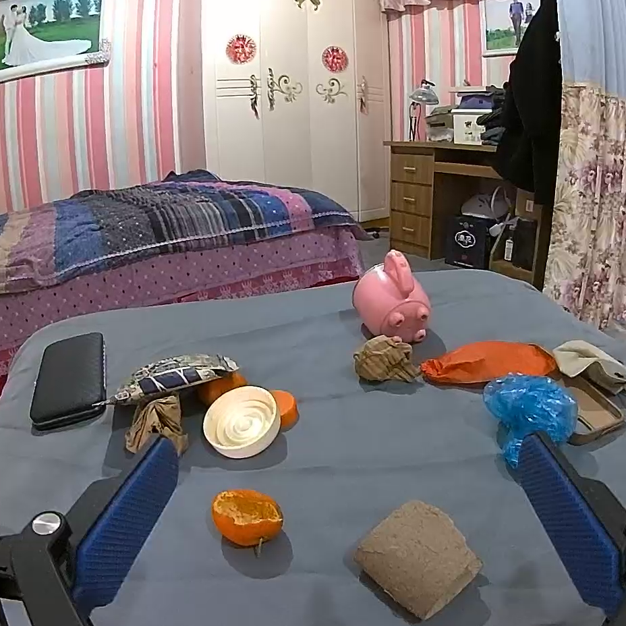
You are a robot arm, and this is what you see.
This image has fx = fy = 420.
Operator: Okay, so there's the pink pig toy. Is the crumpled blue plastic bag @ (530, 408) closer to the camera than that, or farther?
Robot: closer
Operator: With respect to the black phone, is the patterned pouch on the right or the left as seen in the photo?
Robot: right
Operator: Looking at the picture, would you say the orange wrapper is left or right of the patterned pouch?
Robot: right
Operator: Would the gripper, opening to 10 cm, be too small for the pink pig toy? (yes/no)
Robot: no
